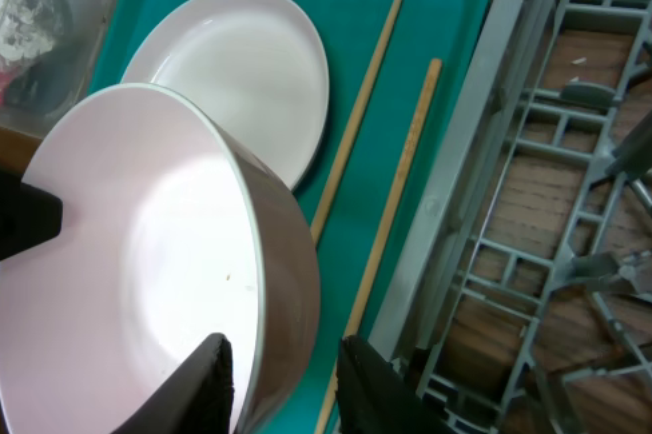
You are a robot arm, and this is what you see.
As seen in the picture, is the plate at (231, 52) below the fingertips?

no

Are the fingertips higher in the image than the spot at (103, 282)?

no

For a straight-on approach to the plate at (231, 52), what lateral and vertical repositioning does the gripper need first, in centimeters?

4.0 to the left and 3.6 up

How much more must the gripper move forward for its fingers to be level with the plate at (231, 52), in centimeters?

26.2

